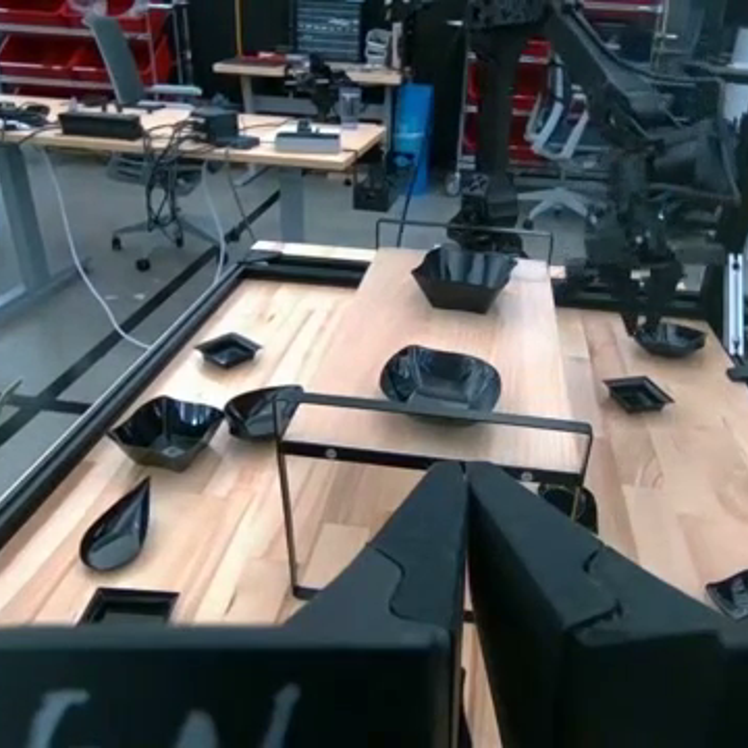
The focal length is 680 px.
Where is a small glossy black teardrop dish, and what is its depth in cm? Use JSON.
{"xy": [117, 532], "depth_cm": 55.1}
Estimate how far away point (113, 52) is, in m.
2.95
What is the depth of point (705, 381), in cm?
85.9
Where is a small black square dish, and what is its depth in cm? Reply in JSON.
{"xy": [167, 429], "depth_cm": 66.4}
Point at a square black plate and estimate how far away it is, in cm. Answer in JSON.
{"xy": [634, 391], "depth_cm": 79.9}
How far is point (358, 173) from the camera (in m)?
2.49
